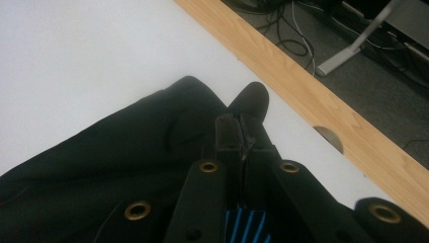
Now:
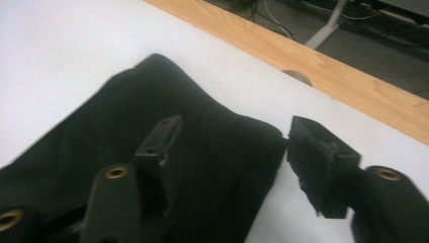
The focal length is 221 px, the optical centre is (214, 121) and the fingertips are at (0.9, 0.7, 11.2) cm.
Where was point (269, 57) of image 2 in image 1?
[304, 106]
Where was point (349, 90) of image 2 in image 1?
[378, 162]
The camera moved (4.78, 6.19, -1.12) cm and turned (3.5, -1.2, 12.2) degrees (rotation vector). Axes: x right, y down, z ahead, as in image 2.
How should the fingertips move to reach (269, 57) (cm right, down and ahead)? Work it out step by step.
Match in image 1: (304, 106)
Lens distortion: small
Without the rotation = (304, 106) rotated by (-3.5, 1.2, -12.2) degrees = (305, 100)
Parallax in y = 100 - 57 = 43 px
Pixels from centre = 100 - 121 = -21 px
Depth = (focal length · move down - pixels from centre · move ahead) / parallax = (221 · 6.19 - (-21) · (-1.12)) / 43 = (1367.99 - 23.52) / 43 = 1344.47 / 43 = 31.3 cm
Right of the camera = (x - centre x) · depth / focal length = (269 - 214) · 31.3 / 221 = 7.8 cm
Down from the camera = (y - centre y) · depth / focal length = (57 - 121) · 31.3 / 221 = -9.1 cm
Offset = (right, down, depth) - fingertips = (7.8, -9.1, 31.3) - (0.9, 0.7, 11.2) = (6.9, -9.8, 20.1) cm
Would the fingertips close on that exact spot? no
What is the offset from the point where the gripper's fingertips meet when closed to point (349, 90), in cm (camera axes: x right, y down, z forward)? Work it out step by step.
Match in image 1: (378, 162)
Lens distortion: small
Without the rotation = (378, 162) rotated by (-3.5, 1.2, -12.2) degrees = (393, 140)
Parallax in y = 140 - 90 = 50 px
Pixels from centre = 140 - 121 = 19 px
Depth = (focal length · move down - pixels from centre · move ahead) / parallax = (221 · 6.19 - 19 · (-1.12)) / 50 = (1367.99 - (-21.28)) / 50 = 1389.27 / 50 = 27.8 cm
Right of the camera ≈ 17.2 cm
Down from the camera ≈ -3.9 cm
Offset = (right, down, depth) - fingertips = (17.2, -3.9, 27.8) - (0.9, 0.7, 11.2) = (16.3, -4.6, 16.6) cm
Would the fingertips close on that exact spot? no
